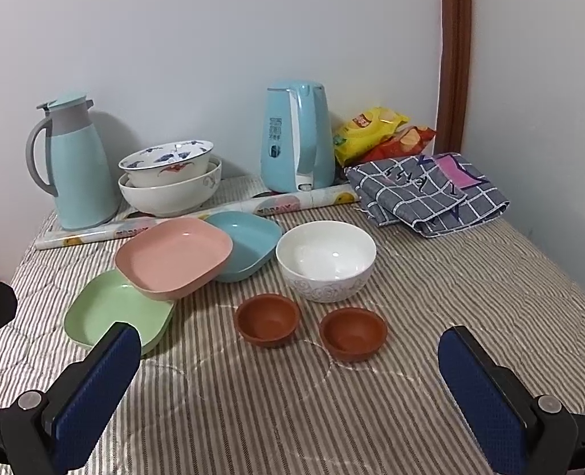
Input: Tell me the distance from the viewpoint to the spot at (224,189).
Output: I'd say 0.698 meters.
Input: Which sits closer to the camera, the spot at (520,266) or the spot at (342,98), in this frame?
Output: The spot at (520,266), I think.
Input: Compute the depth of the spot at (467,140) in camera coordinates.
Output: Around 0.799 meters.
Input: In this picture, how far from the camera is the spot at (375,405)?
Output: It's roughly 0.308 meters from the lens.
Input: depth of the spot at (158,286)
Output: About 0.412 meters.
Input: What distance is the spot at (224,326) from the camera at?
Output: Roughly 0.401 meters from the viewpoint.
Input: How far is the spot at (224,189) to the spot at (467,140)?
Output: Roughly 0.614 meters in a straight line.
